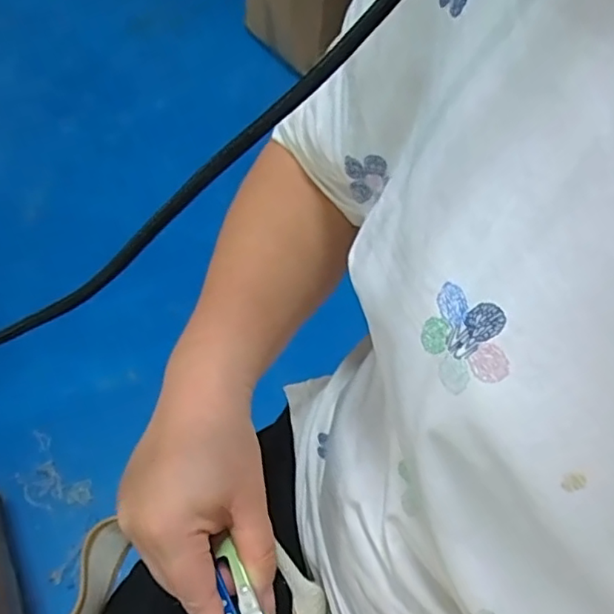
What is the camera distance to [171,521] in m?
0.260

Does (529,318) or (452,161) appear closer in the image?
(529,318)

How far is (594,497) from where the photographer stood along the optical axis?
18.5 centimetres

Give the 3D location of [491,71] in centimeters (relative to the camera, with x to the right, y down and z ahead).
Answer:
(6.3, -8.1, 21.1)

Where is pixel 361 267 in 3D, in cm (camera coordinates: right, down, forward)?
(2.6, -1.9, 28.3)

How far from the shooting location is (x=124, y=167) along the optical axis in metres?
1.561

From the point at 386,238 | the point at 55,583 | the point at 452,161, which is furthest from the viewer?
the point at 55,583

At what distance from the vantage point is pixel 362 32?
0.179 meters

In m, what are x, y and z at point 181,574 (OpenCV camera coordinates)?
(-0.059, 0.126, 0.264)

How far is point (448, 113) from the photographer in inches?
8.83

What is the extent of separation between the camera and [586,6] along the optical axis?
193mm

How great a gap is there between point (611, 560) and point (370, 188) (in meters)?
0.203

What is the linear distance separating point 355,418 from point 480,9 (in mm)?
233

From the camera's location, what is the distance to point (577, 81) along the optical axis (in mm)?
195

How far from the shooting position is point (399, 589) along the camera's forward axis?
29.1 cm

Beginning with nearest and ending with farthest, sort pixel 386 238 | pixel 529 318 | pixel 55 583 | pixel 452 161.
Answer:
1. pixel 529 318
2. pixel 452 161
3. pixel 386 238
4. pixel 55 583

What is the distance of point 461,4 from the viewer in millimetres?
220

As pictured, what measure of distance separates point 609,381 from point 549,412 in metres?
0.020

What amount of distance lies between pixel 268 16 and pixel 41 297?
99.8cm

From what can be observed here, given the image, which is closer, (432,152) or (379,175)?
(432,152)

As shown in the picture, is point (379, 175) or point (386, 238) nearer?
point (386, 238)

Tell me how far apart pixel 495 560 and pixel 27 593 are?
0.874m
